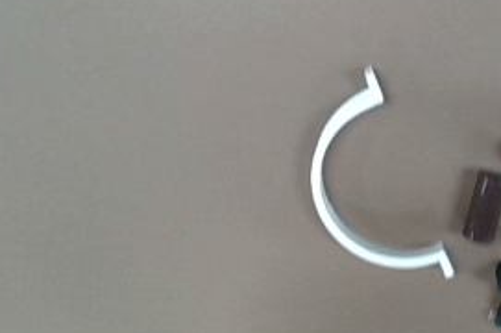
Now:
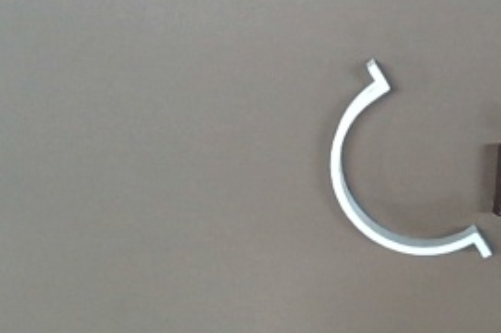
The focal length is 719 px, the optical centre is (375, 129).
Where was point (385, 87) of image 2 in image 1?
[378, 98]
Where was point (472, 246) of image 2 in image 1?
[436, 265]
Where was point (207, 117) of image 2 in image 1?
[196, 97]
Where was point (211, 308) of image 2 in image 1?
[169, 284]
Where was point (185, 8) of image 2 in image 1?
out of view
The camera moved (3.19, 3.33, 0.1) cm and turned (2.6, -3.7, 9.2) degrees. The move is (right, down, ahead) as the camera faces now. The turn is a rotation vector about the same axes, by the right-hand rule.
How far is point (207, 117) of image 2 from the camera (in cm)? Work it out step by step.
In image 1: (196, 97)
Lens distortion: small
With the camera's turn undone = (196, 97) rotated by (-2.6, 3.7, -9.2) degrees = (244, 155)
Parallax in y = 155 − 117 = 38 px
Pixels from centre = 155 − 129 = 26 px
Depth = (focal length × move down − pixels from centre × move ahead) / parallax = (719 × 3.33 − 26 × 0.1) / 38 = (2394.27 − 2.6) / 38 = 2391.67 / 38 = 62.9 cm
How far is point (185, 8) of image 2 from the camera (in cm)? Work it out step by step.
In image 1: out of view, so can't triangulate
Depth ≈ 62.1 cm
